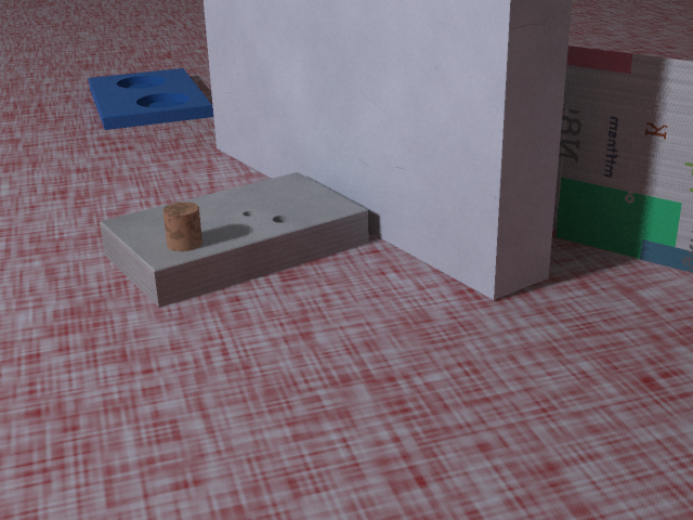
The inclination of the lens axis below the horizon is 26°.
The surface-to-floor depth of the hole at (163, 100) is 0.2in.
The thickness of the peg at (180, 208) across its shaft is 0.6in.
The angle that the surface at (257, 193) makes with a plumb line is 90°.
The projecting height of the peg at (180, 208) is 0.6in.
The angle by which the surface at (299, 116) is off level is 90°.
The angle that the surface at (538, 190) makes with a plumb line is 0°.
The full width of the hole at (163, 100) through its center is 1.3in.
